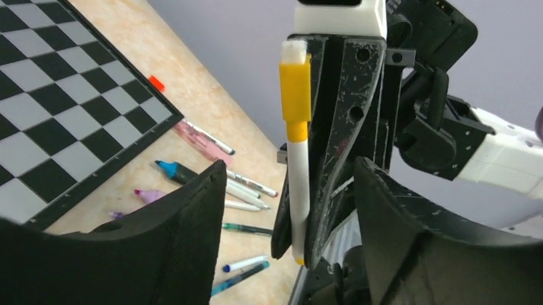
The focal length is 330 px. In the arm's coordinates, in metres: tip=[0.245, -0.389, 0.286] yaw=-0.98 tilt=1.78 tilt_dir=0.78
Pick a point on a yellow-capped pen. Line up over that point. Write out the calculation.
Yellow-capped pen: pixel (295, 61)
Spot straight below the gripper: (292, 165)
Offset right in the picture ≈ -0.033 m
Offset up in the picture ≈ 0.003 m
Picture right, in the arm's axes = (cos(yaw), sin(yaw)) = (cos(-0.98), sin(-0.98)) = (0.557, -0.830)
Picture up, in the arm's axes = (-sin(yaw), cos(yaw)) = (0.830, 0.557)
Move = offset right * picture right + offset up * picture up = -0.033 * (0.557, -0.830) + 0.003 * (0.830, 0.557) = (-0.016, 0.029) m
Goal = tip + move = (0.245, -0.389) + (-0.016, 0.029) = (0.229, -0.360) m
Length of the move = sqrt((-0.016)^2 + 0.029^2) = 0.033 m
Already lined up (within 0.02 m)? 0.033 >= 0.02, so no
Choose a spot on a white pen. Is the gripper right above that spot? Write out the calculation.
White pen: pixel (266, 190)
Spot straight below the gripper: (292, 165)
Offset right in the picture ≈ 0.177 m, ignoring height (the point only appears left of the landing spot because of the viewpoint)
Offset up in the picture ≈ 0.292 m, ignoring height (the point only appears below the landing spot because of the viewpoint)
Picture right, in the arm's axes = (cos(yaw), sin(yaw)) = (cos(-0.98), sin(-0.98)) = (0.557, -0.830)
Picture up, in the arm's axes = (-sin(yaw), cos(yaw)) = (0.830, 0.557)
Move = offset right * picture right + offset up * picture up = 0.177 * (0.557, -0.830) + 0.292 * (0.830, 0.557) = (0.341, 0.016) m
Goal = tip + move = (0.245, -0.389) + (0.341, 0.016) = (0.586, -0.373) m
Length of the move = sqrt(0.341^2 + 0.016^2) = 0.341 m
Lined up (within 0.02 m)? 0.341 >= 0.02, so no
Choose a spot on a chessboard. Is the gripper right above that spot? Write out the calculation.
Chessboard: pixel (65, 111)
Spot straight below the gripper: (292, 165)
Offset right in the picture ≈ -0.125 m
Offset up in the picture ≈ 0.193 m
Picture right, in the arm's axes = (cos(yaw), sin(yaw)) = (cos(-0.98), sin(-0.98)) = (0.557, -0.830)
Picture up, in the arm's axes = (-sin(yaw), cos(yaw)) = (0.830, 0.557)
Move = offset right * picture right + offset up * picture up = -0.125 * (0.557, -0.830) + 0.193 * (0.830, 0.557) = (0.091, 0.211) m
Goal = tip + move = (0.245, -0.389) + (0.091, 0.211) = (0.336, -0.178) m
Length of the move = sqrt(0.091^2 + 0.211^2) = 0.230 m
Lined up (within 0.02 m)? 0.230 >= 0.02, so no
